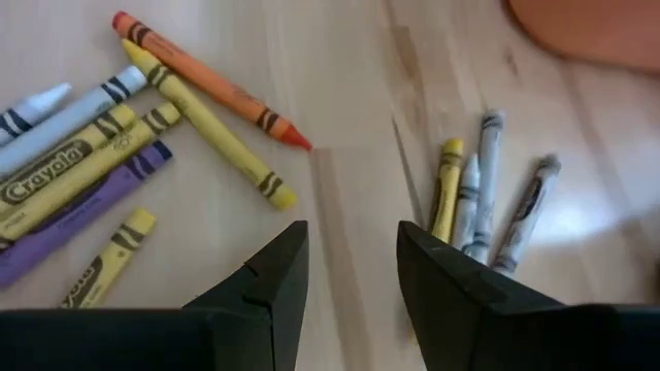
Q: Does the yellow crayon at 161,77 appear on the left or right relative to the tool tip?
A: left
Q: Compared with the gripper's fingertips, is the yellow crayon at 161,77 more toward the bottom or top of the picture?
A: Top.
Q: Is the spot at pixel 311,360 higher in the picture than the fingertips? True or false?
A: False.
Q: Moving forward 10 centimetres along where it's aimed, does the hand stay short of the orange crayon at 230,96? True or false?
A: False.
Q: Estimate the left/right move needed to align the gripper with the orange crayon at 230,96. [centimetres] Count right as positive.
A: -5.0
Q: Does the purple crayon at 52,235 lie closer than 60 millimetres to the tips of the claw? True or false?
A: False.
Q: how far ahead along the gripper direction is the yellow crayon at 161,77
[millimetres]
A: 39
